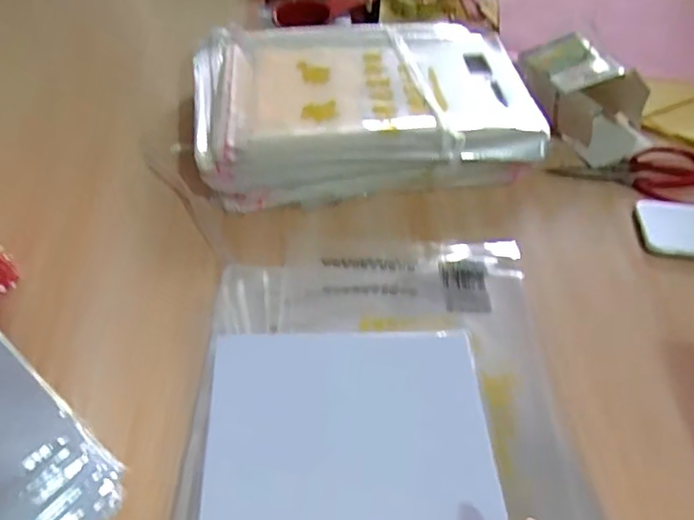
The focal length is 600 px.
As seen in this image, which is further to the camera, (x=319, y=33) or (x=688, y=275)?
(x=319, y=33)

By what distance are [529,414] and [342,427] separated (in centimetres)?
14.7

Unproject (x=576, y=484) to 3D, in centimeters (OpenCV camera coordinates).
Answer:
(16.6, 16.2, 43.3)

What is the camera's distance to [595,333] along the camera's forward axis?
519 mm

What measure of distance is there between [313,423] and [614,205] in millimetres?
413

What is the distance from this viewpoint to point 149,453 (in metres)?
0.44

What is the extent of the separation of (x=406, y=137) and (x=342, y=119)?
0.07 metres

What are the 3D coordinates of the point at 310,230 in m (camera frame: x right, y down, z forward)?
(-0.037, -0.029, 0.600)

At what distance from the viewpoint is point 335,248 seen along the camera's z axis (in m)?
0.59

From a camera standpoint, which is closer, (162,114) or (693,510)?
(693,510)

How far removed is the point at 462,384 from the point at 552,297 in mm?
134

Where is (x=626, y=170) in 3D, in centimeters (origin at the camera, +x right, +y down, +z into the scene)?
(31.9, -10.2, 68.4)

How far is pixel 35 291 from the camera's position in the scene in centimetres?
53.4

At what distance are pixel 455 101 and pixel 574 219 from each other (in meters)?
0.18

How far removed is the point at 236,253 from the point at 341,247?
10.2 cm

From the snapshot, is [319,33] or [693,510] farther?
[319,33]

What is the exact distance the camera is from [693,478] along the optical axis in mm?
439

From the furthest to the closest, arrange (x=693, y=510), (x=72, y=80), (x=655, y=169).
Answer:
(x=72, y=80) > (x=655, y=169) > (x=693, y=510)

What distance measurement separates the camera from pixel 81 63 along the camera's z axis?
2.571ft

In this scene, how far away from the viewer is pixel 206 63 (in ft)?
2.34

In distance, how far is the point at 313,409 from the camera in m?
0.47

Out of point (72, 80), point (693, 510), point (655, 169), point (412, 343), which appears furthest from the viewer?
point (72, 80)

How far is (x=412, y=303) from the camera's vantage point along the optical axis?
1.787 ft
